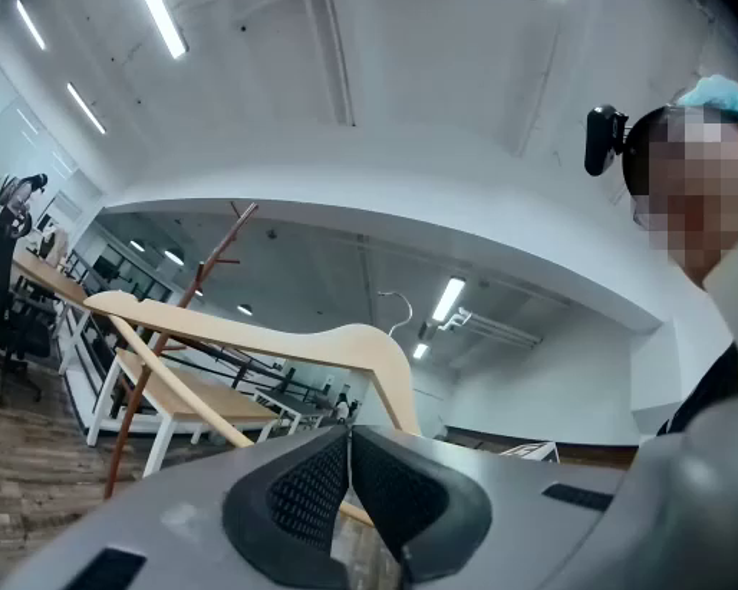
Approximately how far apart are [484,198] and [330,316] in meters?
5.136

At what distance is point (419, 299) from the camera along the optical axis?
4.170 m

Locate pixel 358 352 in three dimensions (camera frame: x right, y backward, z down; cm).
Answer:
(-1.0, -19.8, 5.4)

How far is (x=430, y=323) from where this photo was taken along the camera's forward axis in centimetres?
361.0

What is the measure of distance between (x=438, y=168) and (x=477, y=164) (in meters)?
0.318

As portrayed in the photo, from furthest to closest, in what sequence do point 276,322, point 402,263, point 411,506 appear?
1. point 276,322
2. point 402,263
3. point 411,506

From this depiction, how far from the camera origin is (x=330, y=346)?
0.629ft

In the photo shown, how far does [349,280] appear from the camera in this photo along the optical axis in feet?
14.694

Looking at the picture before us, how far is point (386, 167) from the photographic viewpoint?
58.19 inches

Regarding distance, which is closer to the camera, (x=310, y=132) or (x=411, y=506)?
(x=411, y=506)

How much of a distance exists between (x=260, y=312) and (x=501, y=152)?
6.349 meters

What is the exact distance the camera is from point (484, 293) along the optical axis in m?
3.165

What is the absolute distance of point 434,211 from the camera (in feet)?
3.955

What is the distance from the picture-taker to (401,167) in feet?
4.804

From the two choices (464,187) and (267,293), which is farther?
(267,293)

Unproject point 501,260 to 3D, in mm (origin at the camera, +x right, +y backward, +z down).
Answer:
(755, -1161, -206)

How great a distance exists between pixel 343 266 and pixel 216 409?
3378 mm
